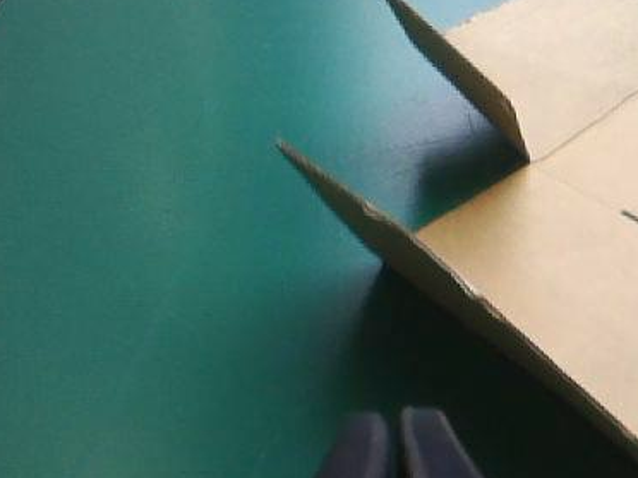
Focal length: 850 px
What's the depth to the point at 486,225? The depth is 40.4 centimetres.
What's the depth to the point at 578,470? The depth is 30.0 centimetres.
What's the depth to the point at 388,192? The depth is 44.0 centimetres.
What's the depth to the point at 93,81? The depth is 56.3 centimetres.
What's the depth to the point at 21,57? The depth is 59.8 centimetres.
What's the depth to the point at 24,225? The depth is 45.0 centimetres.
